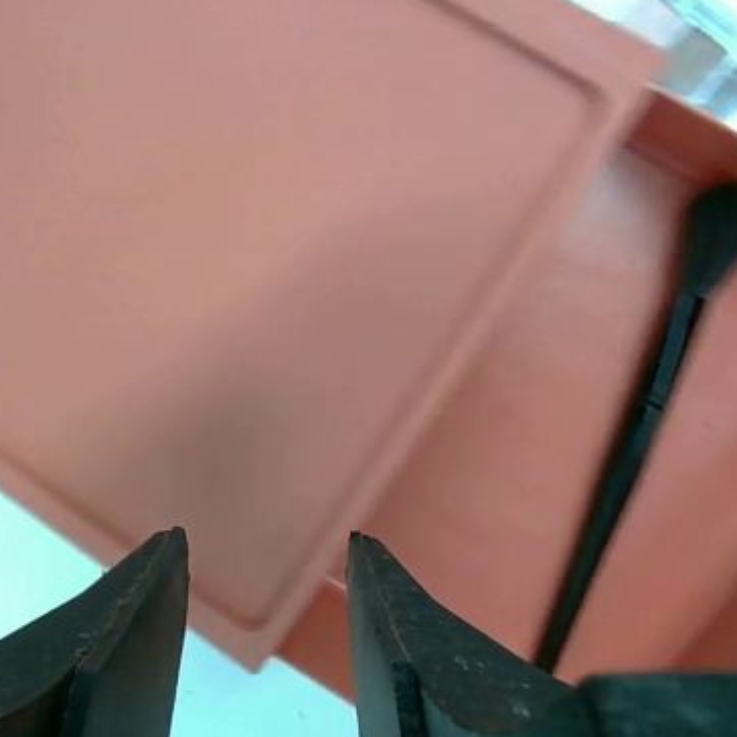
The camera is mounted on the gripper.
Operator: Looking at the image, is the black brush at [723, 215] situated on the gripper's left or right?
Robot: right
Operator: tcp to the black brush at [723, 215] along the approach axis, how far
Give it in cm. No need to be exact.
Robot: 11 cm
